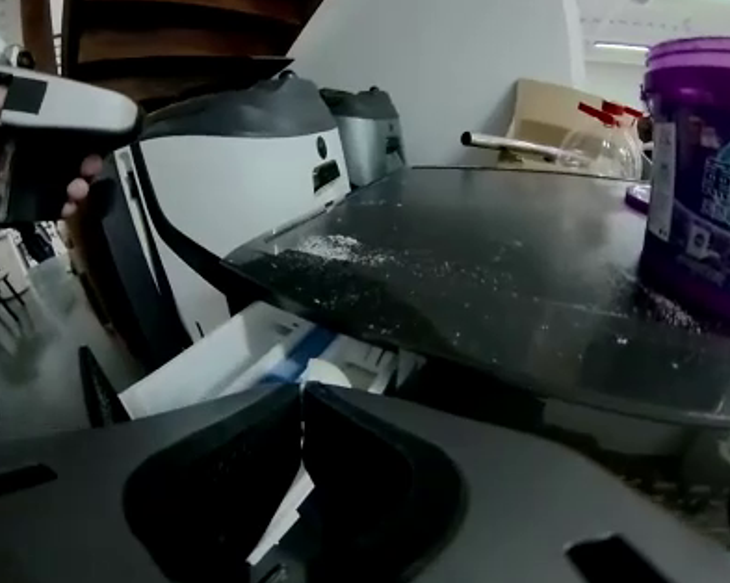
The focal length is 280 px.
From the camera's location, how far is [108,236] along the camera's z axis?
22.26 inches

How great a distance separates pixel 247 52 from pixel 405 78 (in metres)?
0.912

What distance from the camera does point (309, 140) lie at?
0.523 metres

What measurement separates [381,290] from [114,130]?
0.634 ft

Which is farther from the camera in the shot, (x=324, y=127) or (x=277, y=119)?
(x=324, y=127)

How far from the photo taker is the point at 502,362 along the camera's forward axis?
0.450 ft

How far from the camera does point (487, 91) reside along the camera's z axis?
44.65 inches

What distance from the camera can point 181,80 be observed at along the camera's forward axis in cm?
107.1

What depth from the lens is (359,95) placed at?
0.967 m

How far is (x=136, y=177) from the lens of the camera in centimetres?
42.5

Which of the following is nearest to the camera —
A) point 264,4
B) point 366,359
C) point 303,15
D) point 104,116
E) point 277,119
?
point 104,116

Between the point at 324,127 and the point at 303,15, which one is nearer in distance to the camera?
the point at 324,127

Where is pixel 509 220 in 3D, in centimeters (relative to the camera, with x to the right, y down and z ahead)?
(16.2, -7.4, 29.8)

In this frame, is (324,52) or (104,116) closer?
(104,116)

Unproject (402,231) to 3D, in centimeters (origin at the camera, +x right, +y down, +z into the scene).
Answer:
(4.0, -6.2, 29.1)

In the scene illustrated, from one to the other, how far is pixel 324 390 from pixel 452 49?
158.2 centimetres

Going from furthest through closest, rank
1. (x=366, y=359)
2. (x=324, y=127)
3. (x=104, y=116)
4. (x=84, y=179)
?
(x=324, y=127) → (x=366, y=359) → (x=84, y=179) → (x=104, y=116)

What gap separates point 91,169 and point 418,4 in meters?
1.616

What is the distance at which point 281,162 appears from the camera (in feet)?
1.531

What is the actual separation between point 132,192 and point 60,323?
2.052m

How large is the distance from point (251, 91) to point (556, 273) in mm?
546

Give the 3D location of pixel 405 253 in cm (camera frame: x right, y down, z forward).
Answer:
(3.6, -3.2, 24.5)

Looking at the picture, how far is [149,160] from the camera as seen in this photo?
40.0cm
